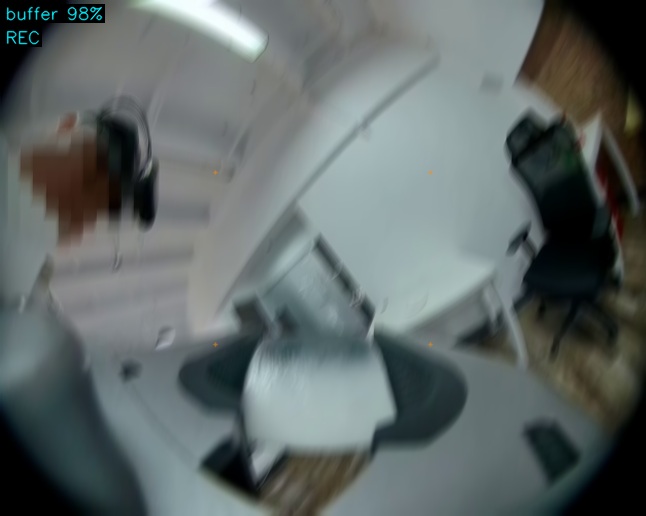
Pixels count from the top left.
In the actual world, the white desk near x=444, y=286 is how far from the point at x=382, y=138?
approx. 1.29 m

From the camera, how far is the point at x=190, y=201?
approx. 2.20 m

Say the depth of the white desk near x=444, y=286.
approx. 0.77 m

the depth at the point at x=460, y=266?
approx. 0.82 m

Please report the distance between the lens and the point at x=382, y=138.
approx. 1.13 m

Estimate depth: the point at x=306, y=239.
approx. 4.00 m

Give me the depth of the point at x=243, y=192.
approx. 2.01 m

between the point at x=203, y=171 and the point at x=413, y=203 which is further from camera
the point at x=203, y=171

